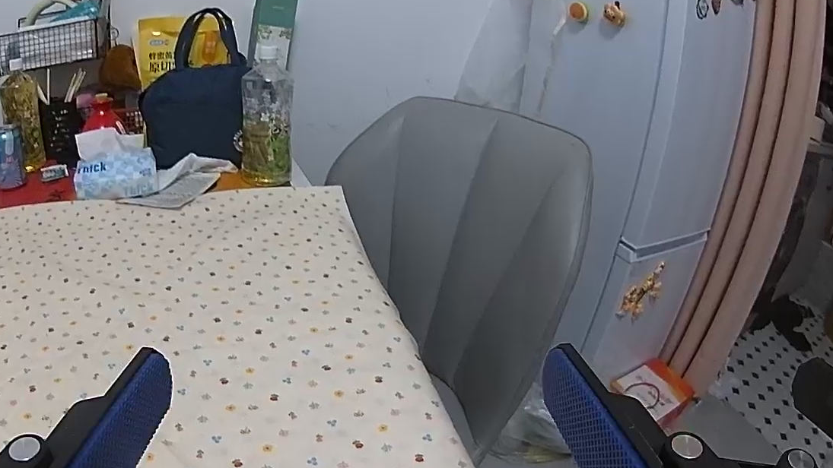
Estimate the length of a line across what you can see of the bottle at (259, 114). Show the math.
Actual size ≈ 7.7 cm
Endpoints: (243, 114), (290, 115)
Apparent size = √((290 - 243)² + (115 - 114)²) = 47 px
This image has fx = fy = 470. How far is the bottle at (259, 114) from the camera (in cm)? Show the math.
Distance = focal length · actual size / apparent size = 470 · 7.7 / 47 = 77.0 cm
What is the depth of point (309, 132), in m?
1.230
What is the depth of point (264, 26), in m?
1.008
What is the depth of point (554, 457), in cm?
106.9
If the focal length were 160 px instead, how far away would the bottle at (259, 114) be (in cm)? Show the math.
Distance = focal length · actual size / apparent size = 160 · 7.7 / 47 = 26.2 cm
